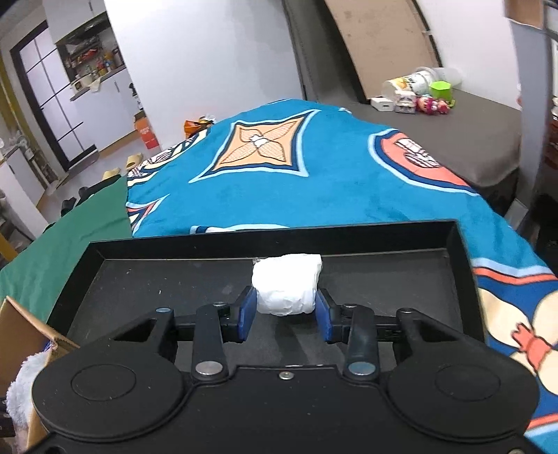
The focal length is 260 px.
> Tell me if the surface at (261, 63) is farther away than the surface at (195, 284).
yes
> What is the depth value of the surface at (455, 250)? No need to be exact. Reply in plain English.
Depth: 0.16 m.
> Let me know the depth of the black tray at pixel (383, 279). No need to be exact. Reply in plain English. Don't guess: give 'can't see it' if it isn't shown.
It's roughly 0.18 m from the lens.
